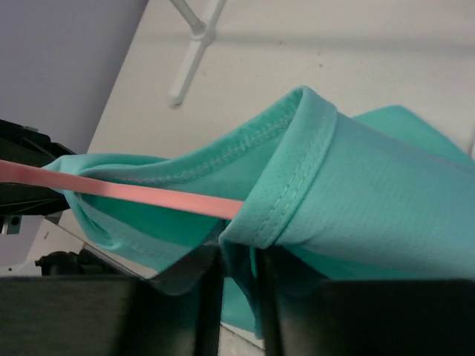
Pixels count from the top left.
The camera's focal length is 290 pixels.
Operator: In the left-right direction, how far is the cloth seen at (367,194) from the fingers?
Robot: 4.6 cm right, approximately.
